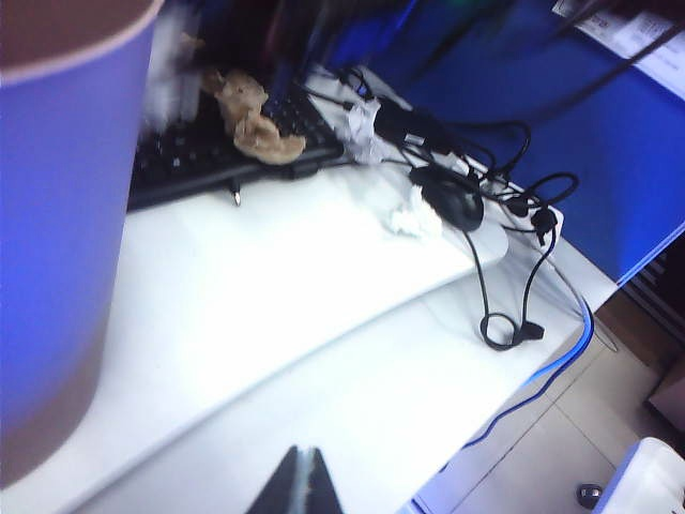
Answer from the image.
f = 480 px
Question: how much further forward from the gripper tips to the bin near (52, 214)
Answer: 6.7 cm

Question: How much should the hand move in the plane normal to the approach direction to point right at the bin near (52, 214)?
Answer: left 8.0 cm, then up 2.0 cm

